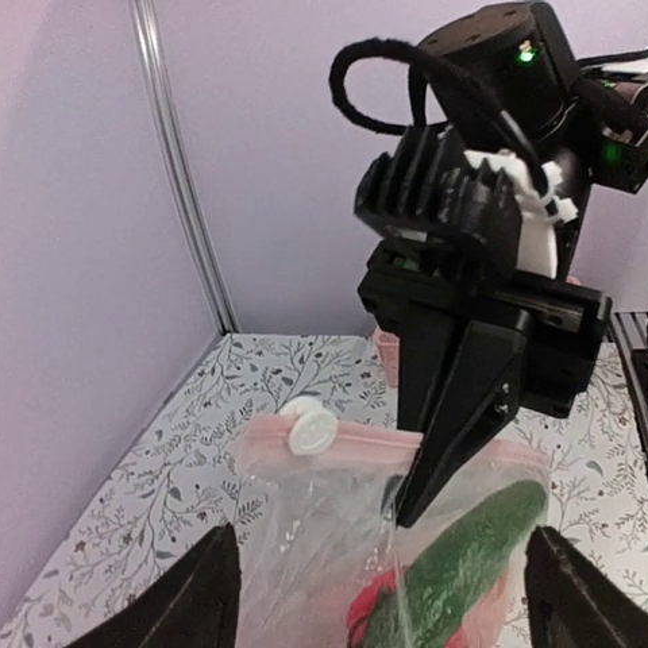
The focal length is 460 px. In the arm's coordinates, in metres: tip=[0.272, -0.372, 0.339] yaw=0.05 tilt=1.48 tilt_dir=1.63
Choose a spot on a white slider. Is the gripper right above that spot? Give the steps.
White slider: pixel (307, 432)
Going straight down, the gripper lands: below the picture
Offset right in the picture ≈ -0.019 m
Offset up in the picture ≈ 0.033 m
Picture right, in the arm's axes = (cos(yaw), sin(yaw)) = (cos(0.05), sin(0.05)) = (0.999, 0.050)
Picture up, in the arm's axes = (-sin(yaw), cos(yaw)) = (-0.050, 0.999)
Move = offset right × picture right + offset up × picture up = -0.019 × (0.999, 0.050) + 0.033 × (-0.050, 0.999) = (-0.021, 0.032) m
New position = tip + move = (0.272, -0.372) + (-0.021, 0.032) = (0.251, -0.340) m
Length of the move = √((-0.021)² + 0.032²) = 0.038 m
Lined up (within 0.02 m)? 0.038 ≥ 0.02, so no
